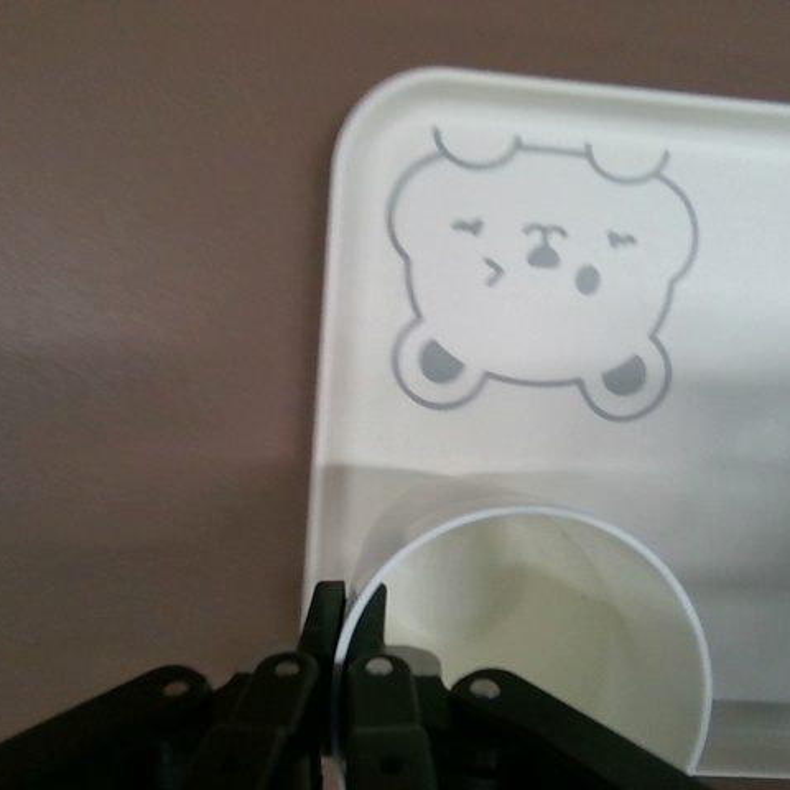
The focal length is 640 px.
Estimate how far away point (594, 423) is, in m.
0.214
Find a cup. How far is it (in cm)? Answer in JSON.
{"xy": [506, 580], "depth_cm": 22.1}
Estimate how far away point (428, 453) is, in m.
0.212
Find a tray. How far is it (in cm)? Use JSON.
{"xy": [622, 303], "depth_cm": 21.2}
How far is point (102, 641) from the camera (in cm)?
21.2
